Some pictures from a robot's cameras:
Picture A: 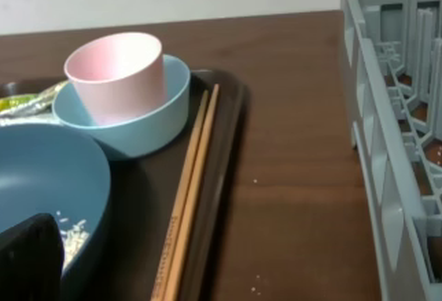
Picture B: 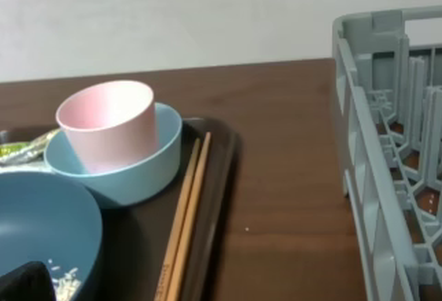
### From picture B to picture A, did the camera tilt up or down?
down

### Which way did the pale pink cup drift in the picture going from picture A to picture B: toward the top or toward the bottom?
toward the bottom

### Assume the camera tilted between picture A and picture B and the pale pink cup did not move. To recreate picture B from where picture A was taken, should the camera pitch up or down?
up

